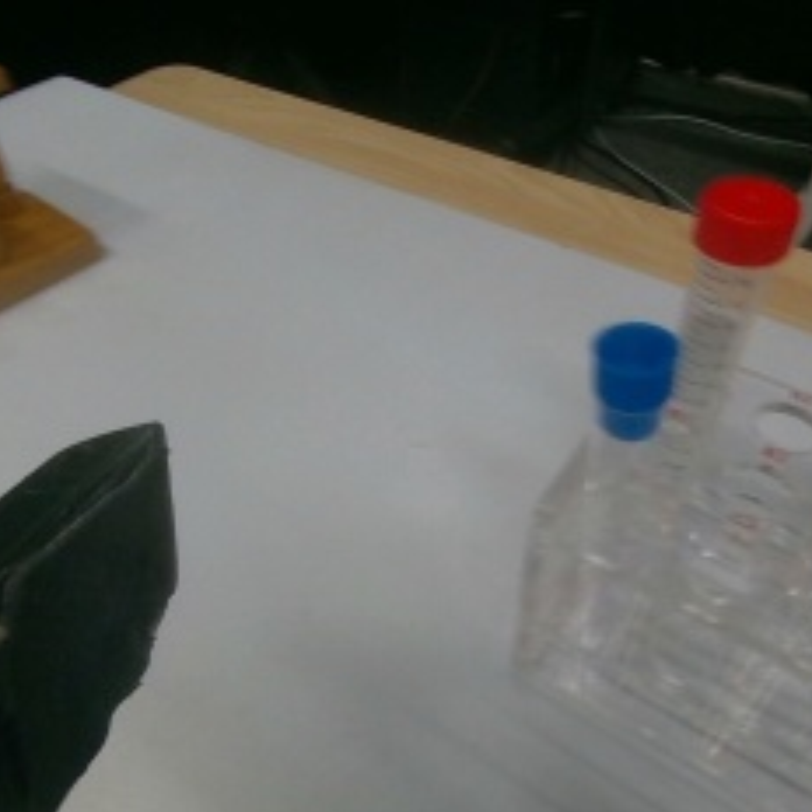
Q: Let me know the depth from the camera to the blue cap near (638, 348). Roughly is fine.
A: 0.14m
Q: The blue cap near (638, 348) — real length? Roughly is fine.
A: 0.02m
